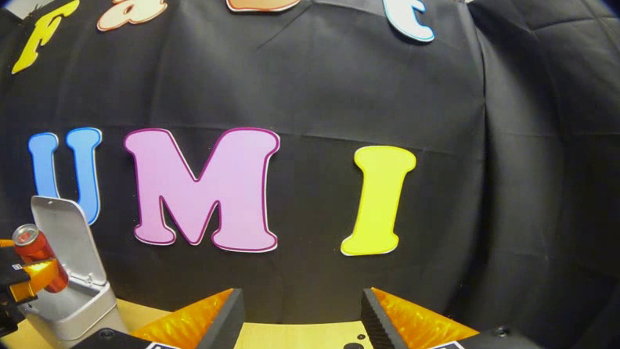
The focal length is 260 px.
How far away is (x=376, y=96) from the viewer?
539 mm

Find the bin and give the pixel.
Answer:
(83, 307)

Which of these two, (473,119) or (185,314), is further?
(473,119)

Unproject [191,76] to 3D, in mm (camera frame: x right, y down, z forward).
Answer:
(-252, -244, 456)

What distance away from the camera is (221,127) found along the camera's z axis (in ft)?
1.574

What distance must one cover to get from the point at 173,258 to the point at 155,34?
2.073 ft

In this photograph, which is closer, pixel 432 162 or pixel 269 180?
pixel 269 180

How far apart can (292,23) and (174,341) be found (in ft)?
2.105

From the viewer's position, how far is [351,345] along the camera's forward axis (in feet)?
1.754

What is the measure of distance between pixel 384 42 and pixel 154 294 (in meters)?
0.996

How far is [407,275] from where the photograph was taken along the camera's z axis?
630 millimetres

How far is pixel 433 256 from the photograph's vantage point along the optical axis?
63.6 cm

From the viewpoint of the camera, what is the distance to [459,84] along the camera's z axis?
1.926ft

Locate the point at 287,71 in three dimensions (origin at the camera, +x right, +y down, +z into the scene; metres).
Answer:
(-0.046, -0.253, 0.496)

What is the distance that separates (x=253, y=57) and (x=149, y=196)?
414mm

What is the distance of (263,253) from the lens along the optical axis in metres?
0.542

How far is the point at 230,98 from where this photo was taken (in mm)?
478

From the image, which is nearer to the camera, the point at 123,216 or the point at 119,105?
the point at 119,105
